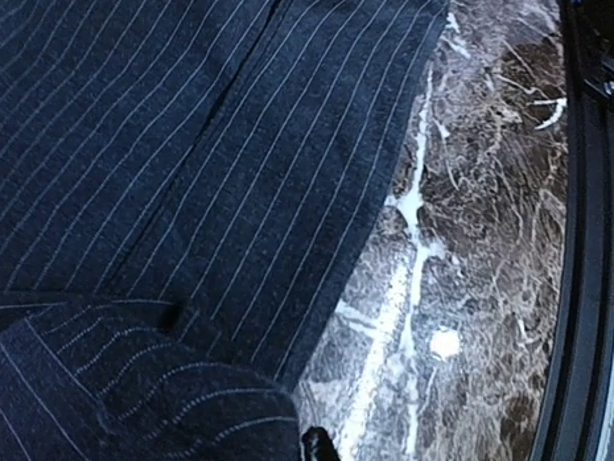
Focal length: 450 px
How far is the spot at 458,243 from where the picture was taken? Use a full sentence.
Looking through the camera, the spot at 458,243 is about 9.2 inches away.
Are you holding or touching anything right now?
A small dark tip at the bottom edge is right beside the striped fabric, but I can't tell whether it is gripping it.
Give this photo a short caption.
Dark pinstriped fabric on a marbled surface
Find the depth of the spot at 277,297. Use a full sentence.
The spot at 277,297 appears at a camera distance of 7.6 inches.
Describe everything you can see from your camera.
A dark navy fabric with thin pale stripes covers the left side of the view, with a folded part at the lower left. It lies on a glossy brown and grey marbled surface with white veins and bright reflections. A black ridged edge runs down the right side.
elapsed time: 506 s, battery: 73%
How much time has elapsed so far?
The elapsed time is 506 s.
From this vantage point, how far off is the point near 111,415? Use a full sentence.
The image puts the point near 111,415 at a depth of 4.6 inches.
